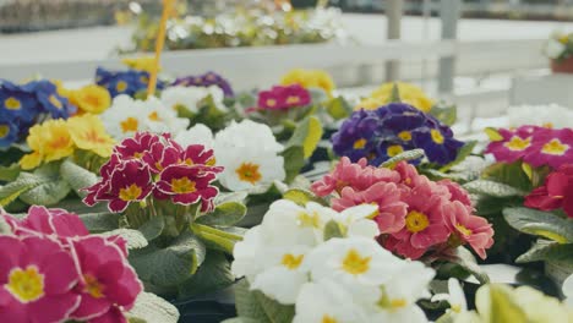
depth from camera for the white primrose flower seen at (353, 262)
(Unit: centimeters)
around 55.5 centimeters
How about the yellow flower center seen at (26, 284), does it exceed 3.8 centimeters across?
no
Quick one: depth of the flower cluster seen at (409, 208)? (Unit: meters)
around 0.702 meters
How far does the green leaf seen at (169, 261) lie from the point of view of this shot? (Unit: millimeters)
around 721 millimeters
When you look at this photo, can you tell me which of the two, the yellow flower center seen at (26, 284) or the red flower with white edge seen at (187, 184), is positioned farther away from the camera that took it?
the red flower with white edge
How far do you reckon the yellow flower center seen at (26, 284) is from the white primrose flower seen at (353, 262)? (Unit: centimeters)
around 14.4 centimeters
